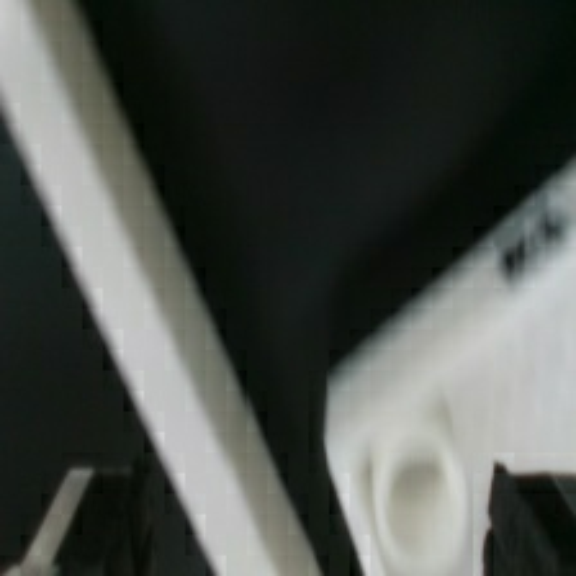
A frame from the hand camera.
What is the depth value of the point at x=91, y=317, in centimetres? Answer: Approximately 18.9 centimetres
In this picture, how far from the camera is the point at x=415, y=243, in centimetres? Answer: Approximately 16.3 centimetres
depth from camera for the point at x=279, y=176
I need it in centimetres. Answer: Approximately 16.6 centimetres
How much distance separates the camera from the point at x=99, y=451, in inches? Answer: Approximately 7.9 inches
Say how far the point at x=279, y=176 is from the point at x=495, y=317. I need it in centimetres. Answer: Approximately 8.6 centimetres
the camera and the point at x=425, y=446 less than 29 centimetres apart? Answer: Yep
